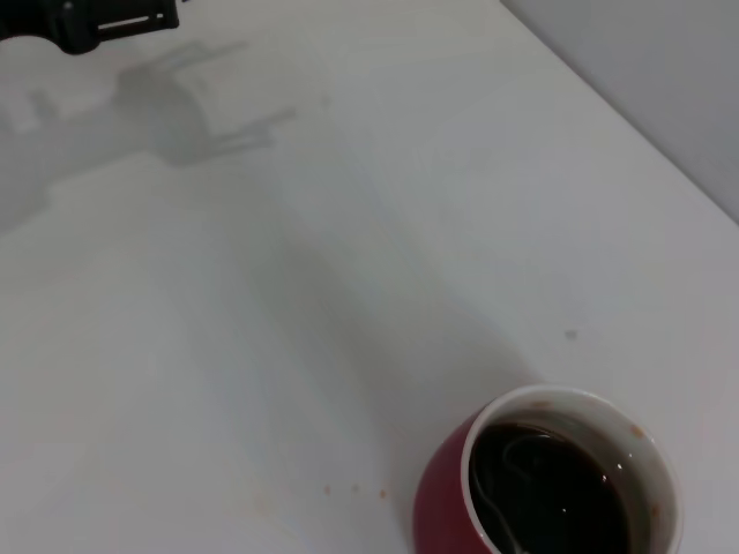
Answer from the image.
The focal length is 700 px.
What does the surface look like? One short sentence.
It is a plain white surface with a few small brownish spots.
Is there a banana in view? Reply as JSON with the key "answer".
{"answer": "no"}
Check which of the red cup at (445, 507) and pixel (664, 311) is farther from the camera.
pixel (664, 311)
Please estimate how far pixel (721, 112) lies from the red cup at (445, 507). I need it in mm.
approx. 293 mm
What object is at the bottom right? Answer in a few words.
A red cup with a white interior
